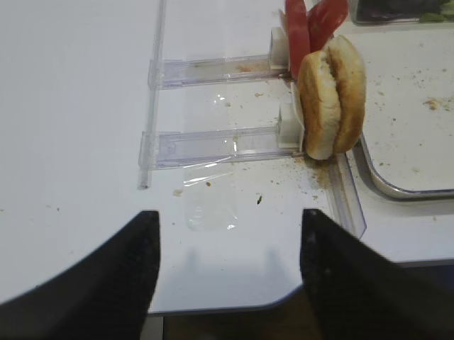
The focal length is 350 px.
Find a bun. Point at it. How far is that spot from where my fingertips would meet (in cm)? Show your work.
Where the fingertips would meet: pixel (230, 233), depth ≈ 12.1 cm
Bun: pixel (320, 103), depth ≈ 25.2 cm
Forward = object depth - fingertip depth = 25.2 - 12.1 = 13.1 cm
Right of the fingertips ≈ 6.6 cm
Down from the fingertips ≈ -6.5 cm
Straight-line distance = √(forward² + right² + down²) = √(13.1² + 6.6² + (-6.5)²) = 16.0 cm
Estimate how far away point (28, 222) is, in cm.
30.2
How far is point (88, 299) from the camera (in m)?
0.066
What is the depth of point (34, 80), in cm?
39.8
